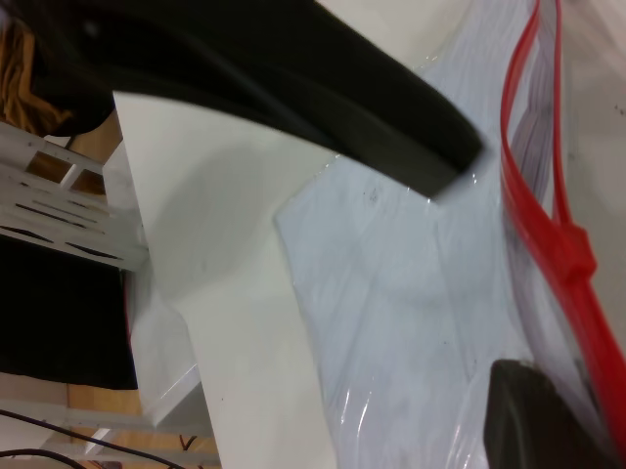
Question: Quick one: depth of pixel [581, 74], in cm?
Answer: Pixel [581, 74] sits about 28.6cm away.

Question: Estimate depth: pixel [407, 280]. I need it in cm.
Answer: Roughly 32.3cm from the viewpoint.

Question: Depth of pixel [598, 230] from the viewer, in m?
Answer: Pixel [598, 230] sits about 0.259m away.

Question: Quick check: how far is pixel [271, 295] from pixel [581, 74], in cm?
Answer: It's about 23.0cm.

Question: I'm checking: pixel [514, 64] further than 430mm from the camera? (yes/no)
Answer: No.

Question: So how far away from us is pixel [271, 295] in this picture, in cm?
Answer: The camera is 40.9cm from pixel [271, 295].

